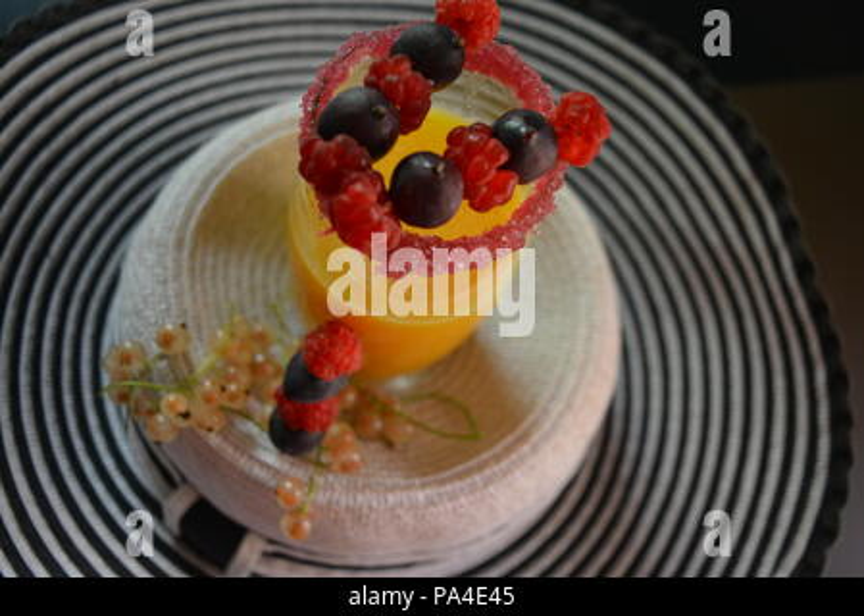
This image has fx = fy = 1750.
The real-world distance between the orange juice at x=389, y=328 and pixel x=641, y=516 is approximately 0.134 m.
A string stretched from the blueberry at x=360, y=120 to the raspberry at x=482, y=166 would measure 0.032 m.
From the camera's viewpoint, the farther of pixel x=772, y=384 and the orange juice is pixel x=772, y=384.
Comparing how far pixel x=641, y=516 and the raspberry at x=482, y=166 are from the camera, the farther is pixel x=641, y=516.
